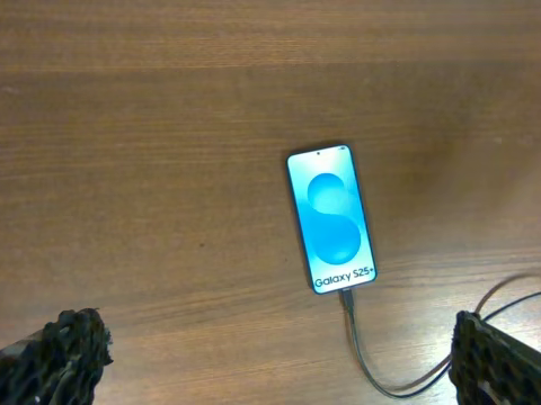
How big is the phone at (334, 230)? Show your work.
Real size ≈ 15.5 cm
Opposite edges: (317, 150), (346, 286)
Apparent size = sqrt((346 - 317)^2 + (286 - 150)^2) = 139 px
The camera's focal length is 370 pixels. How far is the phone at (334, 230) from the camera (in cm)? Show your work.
Depth = focal length * real size / apparent size = 370 * 15.5 / 139 = 41.3 cm
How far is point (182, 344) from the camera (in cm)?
38.7
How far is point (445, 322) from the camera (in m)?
0.436
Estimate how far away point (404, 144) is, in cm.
43.2
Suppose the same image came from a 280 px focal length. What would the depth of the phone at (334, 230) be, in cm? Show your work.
Depth = focal length * real size / apparent size = 280 * 15.5 / 139 = 31.2 cm
